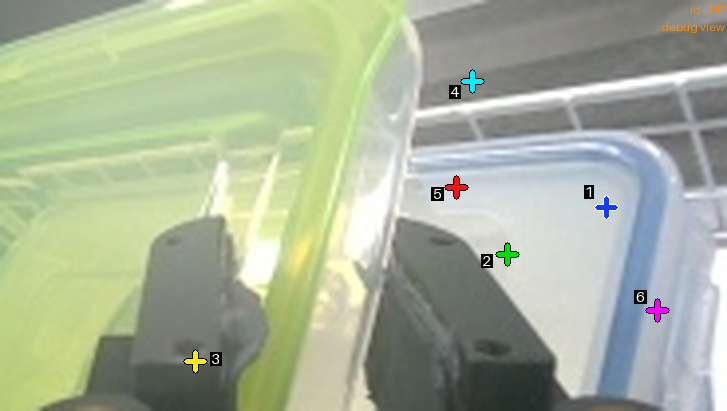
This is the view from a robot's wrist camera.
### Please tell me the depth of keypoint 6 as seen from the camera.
Close to 0.153 m.

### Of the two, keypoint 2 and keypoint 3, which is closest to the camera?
Should be keypoint 3.

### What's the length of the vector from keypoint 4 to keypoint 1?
The distance is about 1.617 m.

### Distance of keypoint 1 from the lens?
It's roughly 0.170 m from the lens.

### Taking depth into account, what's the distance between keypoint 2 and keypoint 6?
About 0.030 m.

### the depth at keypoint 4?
It's 1.759 m away.

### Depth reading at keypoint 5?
It's about 0.190 m away.

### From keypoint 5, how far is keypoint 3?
Around 0.121 m, point to point.

